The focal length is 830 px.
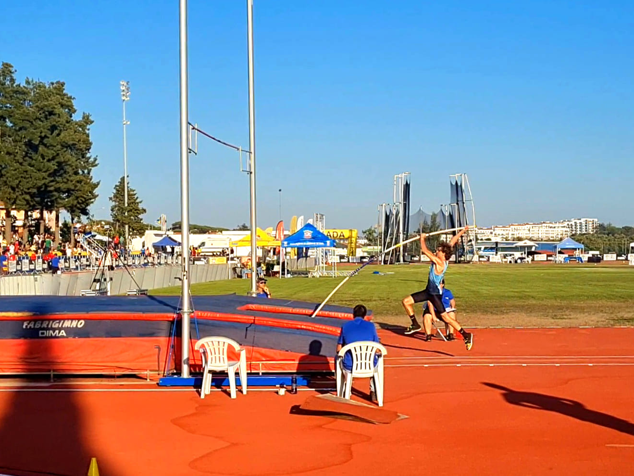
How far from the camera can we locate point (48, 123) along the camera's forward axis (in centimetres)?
5629

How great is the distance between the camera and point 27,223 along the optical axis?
190 ft

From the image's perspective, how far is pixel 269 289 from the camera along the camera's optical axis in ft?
126

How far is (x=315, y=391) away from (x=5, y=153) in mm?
46042

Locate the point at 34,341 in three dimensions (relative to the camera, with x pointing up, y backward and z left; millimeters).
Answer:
(-1660, -13298, 4518)

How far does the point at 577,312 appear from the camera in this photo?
2485 centimetres

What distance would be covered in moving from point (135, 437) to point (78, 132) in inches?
2159

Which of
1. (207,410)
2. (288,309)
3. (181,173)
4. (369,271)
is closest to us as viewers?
(207,410)

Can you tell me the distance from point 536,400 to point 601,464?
10.7 feet

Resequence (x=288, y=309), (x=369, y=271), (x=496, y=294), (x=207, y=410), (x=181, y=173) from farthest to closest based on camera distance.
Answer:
(x=369, y=271)
(x=496, y=294)
(x=288, y=309)
(x=181, y=173)
(x=207, y=410)

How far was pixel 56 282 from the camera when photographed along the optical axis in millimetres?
29846

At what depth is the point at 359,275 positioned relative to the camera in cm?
5550

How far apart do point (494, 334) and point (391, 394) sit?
809 centimetres

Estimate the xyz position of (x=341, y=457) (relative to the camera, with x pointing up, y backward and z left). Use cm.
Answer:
(-217, -820, -24)

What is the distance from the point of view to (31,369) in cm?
1324

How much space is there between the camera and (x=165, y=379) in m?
12.4

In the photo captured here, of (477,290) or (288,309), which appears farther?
(477,290)

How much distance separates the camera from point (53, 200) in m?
56.4

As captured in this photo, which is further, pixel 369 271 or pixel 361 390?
pixel 369 271

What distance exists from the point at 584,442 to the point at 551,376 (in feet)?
14.7

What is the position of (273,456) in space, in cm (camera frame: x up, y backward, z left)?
(-218, -830, 44)

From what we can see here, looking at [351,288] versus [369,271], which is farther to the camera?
[369,271]

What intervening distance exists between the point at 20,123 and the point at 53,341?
149 feet
